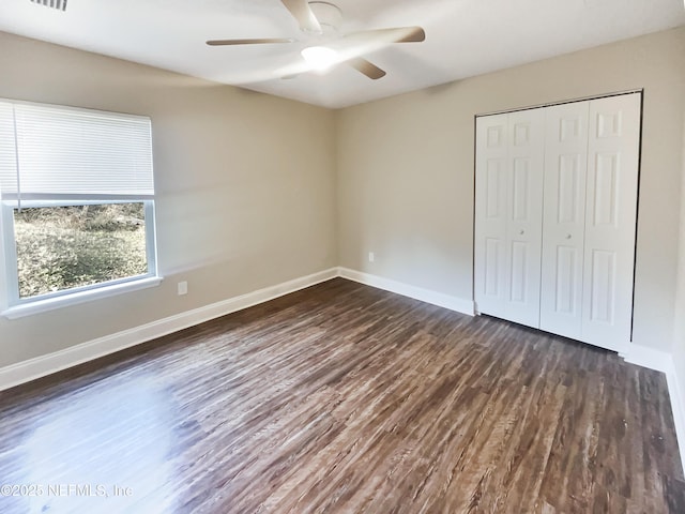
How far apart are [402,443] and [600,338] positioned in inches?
83.7

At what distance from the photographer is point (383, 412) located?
85.4 inches

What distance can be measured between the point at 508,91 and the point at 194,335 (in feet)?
12.3

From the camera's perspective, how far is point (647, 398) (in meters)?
2.27

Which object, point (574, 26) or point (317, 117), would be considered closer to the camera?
point (574, 26)

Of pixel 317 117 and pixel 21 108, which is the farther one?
pixel 317 117

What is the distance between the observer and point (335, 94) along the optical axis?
13.5 ft

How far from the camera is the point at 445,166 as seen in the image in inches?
151

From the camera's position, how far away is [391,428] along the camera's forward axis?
203 cm

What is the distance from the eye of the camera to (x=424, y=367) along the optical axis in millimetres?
2695

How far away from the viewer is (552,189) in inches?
120

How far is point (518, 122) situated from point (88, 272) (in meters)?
4.00

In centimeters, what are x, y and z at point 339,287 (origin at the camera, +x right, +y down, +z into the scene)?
(-4, 42, 476)

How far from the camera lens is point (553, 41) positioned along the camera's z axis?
263 cm

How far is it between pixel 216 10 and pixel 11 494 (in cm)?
278

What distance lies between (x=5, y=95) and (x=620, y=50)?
14.5 feet

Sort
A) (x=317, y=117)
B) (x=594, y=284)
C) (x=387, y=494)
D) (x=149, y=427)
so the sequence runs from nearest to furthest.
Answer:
(x=387, y=494), (x=149, y=427), (x=594, y=284), (x=317, y=117)

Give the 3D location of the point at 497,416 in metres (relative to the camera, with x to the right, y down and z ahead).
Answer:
(0.95, 0.98, 2.13)

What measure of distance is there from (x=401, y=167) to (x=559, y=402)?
2937 millimetres

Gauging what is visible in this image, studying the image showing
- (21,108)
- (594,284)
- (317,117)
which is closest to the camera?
(21,108)

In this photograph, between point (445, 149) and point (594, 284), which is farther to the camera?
point (445, 149)

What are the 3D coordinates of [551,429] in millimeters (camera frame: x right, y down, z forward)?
(1210, 999, 2002)

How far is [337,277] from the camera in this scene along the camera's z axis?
521 centimetres
